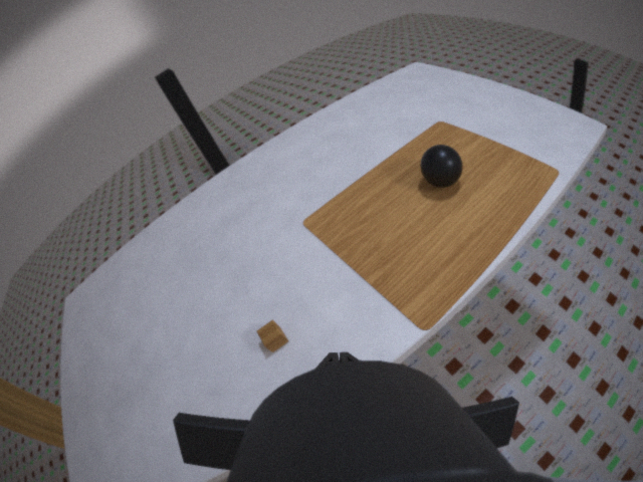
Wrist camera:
- The spot at pixel (254, 238) — depth (m)? Digits only.
= 0.545
- depth from camera for the cube at (272, 335)
Answer in m. Digits only.
= 0.375
- Between the cube at (272, 335) and the ball at (441, 166), how far is it (m)? Digits only.
= 0.339
- The ball at (441, 166): more than 1 m from the lens or not? (yes/no)
= no
- How long would a straight line from the spot at pixel (335, 256) to the spot at pixel (488, 355) be (m)? Digits only.
= 0.928
- Find which of the spot at pixel (602, 223) and the spot at pixel (391, 130) lies farther from the camera.
= spot at pixel (602, 223)
- Please tell me the depth of the spot at pixel (450, 181) as seen from the camera. Answer in m. Digits only.
= 0.440
- Depth reading at the spot at pixel (196, 474) (m)? Digits only.
= 0.298
